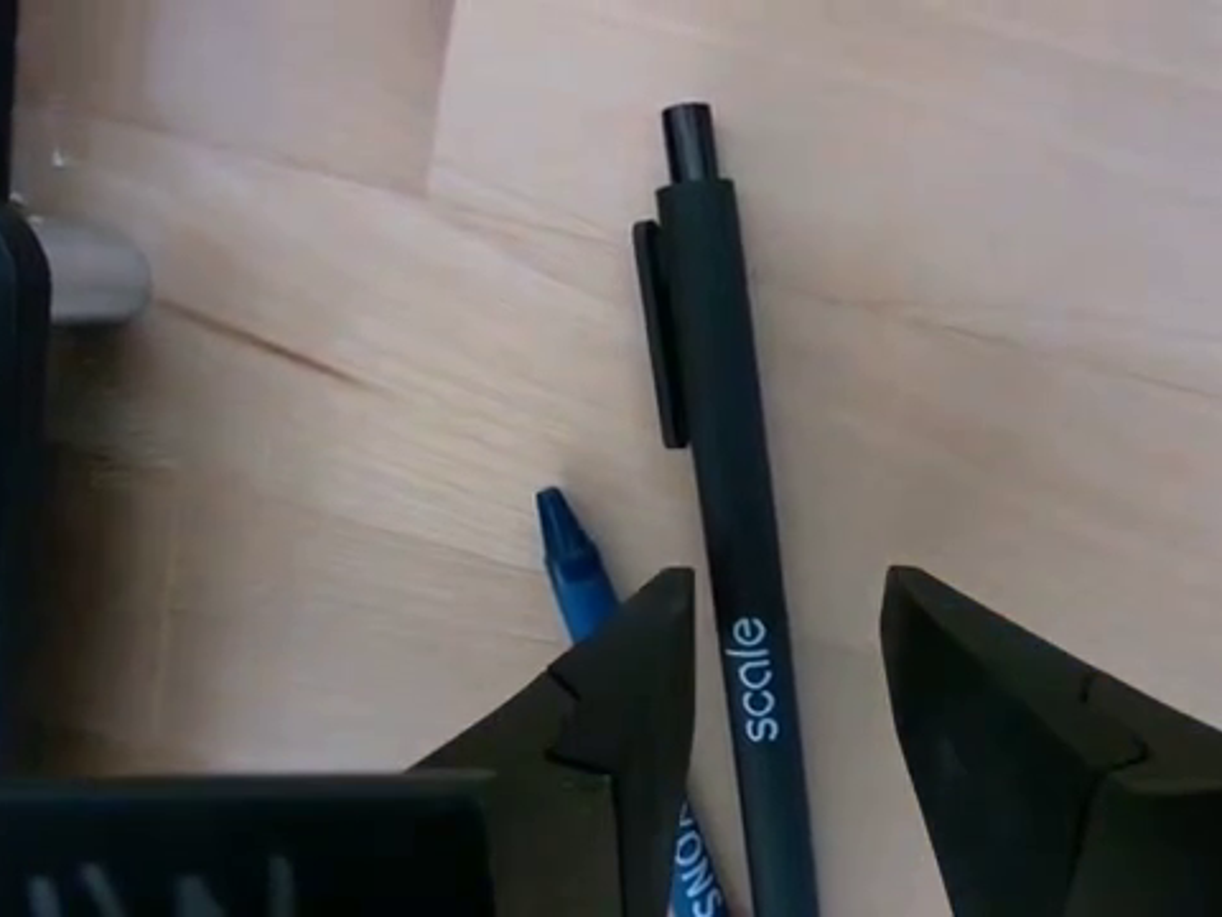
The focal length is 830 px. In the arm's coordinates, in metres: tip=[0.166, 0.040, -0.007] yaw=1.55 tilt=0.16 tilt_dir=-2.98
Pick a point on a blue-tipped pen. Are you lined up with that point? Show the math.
Blue-tipped pen: at (566, 541)
Where the gripper would land: (782, 602)
Error right in the image ≈ -0.030 m
Error up in the image ≈ 0.007 m
Image right, in the arm's axes = (cos(yaw), sin(yaw)) = (cos(1.55), sin(1.55)) = (0.021, 1.000)
Image up, in the arm's axes = (-sin(yaw), cos(yaw)) = (-1.000, 0.021)
Move = error right × image right + error up × image up = -0.030 × (0.021, 1.000) + 0.007 × (-1.000, 0.021) = (-0.008, -0.030) m
Goal = tip + move = (0.166, 0.040) + (-0.008, -0.030) = (0.158, 0.010) m
Length of the move = √((-0.008)² + (-0.030)²) = 0.031 m
Lined up (within 0.02 m)? 0.031 ≥ 0.02, so no
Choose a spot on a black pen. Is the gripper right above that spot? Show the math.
Black pen: at (726, 485)
Where the gripper would land: (782, 602)
Error right in the image ≈ -0.008 m
Error up in the image ≈ 0.017 m
Image right, in the arm's axes = (cos(yaw), sin(yaw)) = (cos(1.55), sin(1.55)) = (0.021, 1.000)
Image up, in the arm's axes = (-sin(yaw), cos(yaw)) = (-1.000, 0.021)
Move = error right × image right + error up × image up = -0.008 × (0.021, 1.000) + 0.017 × (-1.000, 0.021) = (-0.017, -0.008) m
Goal = tip + move = (0.166, 0.040) + (-0.017, -0.008) = (0.149, 0.032) m
Length of the move = √((-0.017)² + (-0.008)²) = 0.019 m
Lined up (within 0.02 m)? 0.019 < 0.02, so yes
